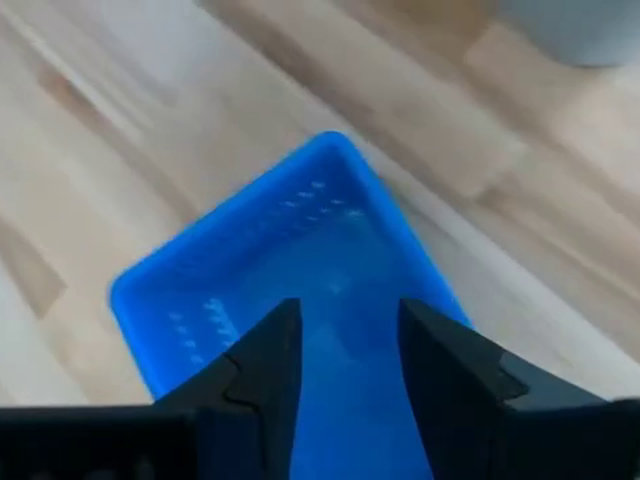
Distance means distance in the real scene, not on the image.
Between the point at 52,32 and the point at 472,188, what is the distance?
288 mm

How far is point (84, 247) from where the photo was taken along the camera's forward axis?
26.6cm

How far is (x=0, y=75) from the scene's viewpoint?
29.5 cm

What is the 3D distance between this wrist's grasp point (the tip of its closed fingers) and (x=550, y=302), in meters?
0.129

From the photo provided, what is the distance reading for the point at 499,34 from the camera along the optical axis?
209mm

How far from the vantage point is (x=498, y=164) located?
0.205 metres

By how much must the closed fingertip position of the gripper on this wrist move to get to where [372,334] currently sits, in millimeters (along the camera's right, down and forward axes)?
(17, 26, 98)

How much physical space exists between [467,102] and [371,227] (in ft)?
0.252

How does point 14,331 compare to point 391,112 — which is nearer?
point 391,112

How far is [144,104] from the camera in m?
0.260

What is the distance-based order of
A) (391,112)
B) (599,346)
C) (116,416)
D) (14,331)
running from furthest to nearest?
(14,331), (391,112), (599,346), (116,416)

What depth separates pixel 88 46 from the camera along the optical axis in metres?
0.275

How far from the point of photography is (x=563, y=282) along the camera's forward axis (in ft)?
0.640

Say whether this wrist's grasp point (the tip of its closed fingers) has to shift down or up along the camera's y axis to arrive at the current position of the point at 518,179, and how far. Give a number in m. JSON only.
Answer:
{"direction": "up", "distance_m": 0.047}

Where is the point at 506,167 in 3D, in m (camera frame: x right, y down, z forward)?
(0.087, -0.034, 0.204)

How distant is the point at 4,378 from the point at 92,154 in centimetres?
16.0

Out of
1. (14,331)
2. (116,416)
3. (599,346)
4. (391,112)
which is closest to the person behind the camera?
(116,416)

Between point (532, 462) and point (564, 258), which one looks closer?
point (532, 462)

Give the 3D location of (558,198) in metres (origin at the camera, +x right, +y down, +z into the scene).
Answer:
(0.108, -0.019, 0.198)

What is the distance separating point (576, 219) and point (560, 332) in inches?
2.01

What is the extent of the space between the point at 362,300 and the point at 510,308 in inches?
2.66

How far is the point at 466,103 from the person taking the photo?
21.1 centimetres

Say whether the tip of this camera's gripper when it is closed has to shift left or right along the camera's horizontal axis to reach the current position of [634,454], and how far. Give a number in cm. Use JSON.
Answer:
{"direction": "right", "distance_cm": 2.1}

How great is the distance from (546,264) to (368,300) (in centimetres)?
8.2

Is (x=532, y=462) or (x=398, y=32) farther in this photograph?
(x=398, y=32)

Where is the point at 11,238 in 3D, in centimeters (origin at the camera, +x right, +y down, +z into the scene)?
(-20.8, -0.1, 28.3)

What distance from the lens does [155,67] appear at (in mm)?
260
